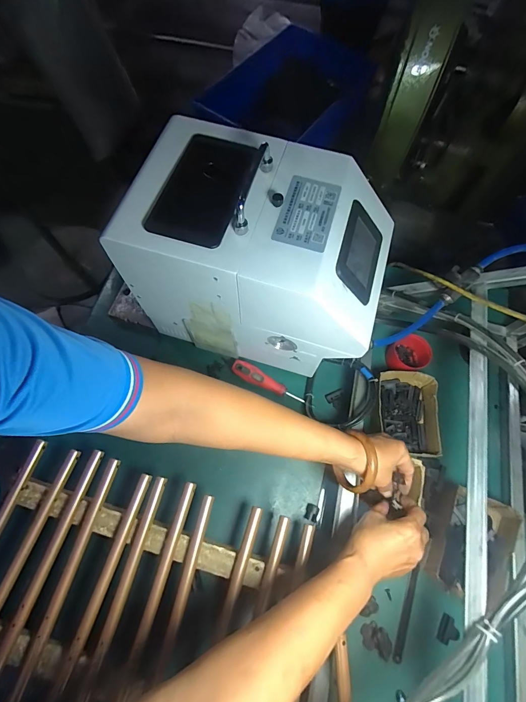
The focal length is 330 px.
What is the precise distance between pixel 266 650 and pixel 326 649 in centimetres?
7.4

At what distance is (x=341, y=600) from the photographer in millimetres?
343

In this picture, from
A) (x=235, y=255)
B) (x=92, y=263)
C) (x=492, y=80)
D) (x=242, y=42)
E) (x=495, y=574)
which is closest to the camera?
(x=235, y=255)

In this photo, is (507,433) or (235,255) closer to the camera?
(235,255)

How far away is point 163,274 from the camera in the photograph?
0.41 metres

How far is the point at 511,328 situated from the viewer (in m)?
0.63

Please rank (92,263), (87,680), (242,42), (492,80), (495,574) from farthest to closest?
(242,42)
(92,263)
(492,80)
(495,574)
(87,680)

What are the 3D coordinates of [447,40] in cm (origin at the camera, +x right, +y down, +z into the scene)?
(27.9, -47.0, 49.9)

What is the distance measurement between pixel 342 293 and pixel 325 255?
49 mm

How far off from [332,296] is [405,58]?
44.9 cm

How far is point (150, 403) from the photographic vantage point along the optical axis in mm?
307

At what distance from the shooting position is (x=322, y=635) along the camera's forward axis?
319 millimetres

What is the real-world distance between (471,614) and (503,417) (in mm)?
355

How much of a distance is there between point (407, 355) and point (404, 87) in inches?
17.93

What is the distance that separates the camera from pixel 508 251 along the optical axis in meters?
0.51

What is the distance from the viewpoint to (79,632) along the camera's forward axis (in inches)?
16.23

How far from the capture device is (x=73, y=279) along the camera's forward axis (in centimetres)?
165.2

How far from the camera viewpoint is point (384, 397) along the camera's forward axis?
0.58 m

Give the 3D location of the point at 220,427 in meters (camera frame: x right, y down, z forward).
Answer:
(-0.046, 0.082, 0.357)

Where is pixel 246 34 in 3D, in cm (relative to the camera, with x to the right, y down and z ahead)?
(-10.1, -196.3, 204.0)

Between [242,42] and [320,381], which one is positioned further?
[242,42]

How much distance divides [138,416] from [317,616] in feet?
0.86

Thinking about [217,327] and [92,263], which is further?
[92,263]
